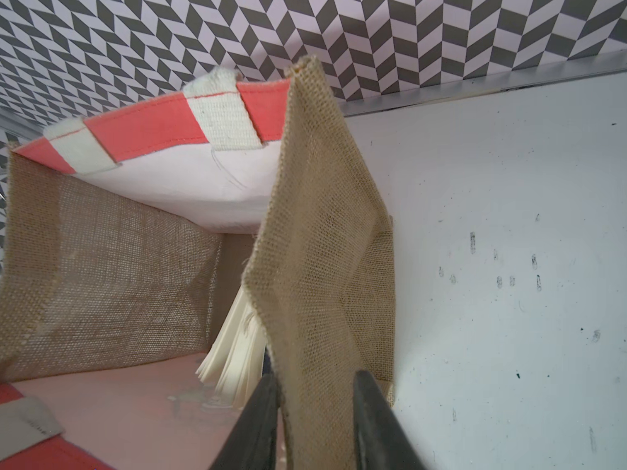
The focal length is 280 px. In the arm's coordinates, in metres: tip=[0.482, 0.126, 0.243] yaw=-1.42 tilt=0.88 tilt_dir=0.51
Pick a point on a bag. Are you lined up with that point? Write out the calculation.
Bag: pixel (146, 189)
Where the gripper would land if lowered straight down: (290, 387)
Error right in the picture: about -0.162 m
Error up in the picture: about 0.127 m
Picture right, in the arm's axes = (cos(yaw), sin(yaw)) = (cos(-1.42), sin(-1.42)) = (0.150, -0.989)
Picture up, in the arm's axes = (-sin(yaw), cos(yaw)) = (0.989, 0.150)
Move = error right * picture right + error up * picture up = -0.162 * (0.150, -0.989) + 0.127 * (0.989, 0.150) = (0.101, 0.179) m
Target = tip + move = (0.482, 0.126) + (0.101, 0.179) = (0.583, 0.305) m
Length of the move = sqrt(0.101^2 + 0.179^2) = 0.206 m
Lined up (within 0.02 m)? 0.206 >= 0.02, so no
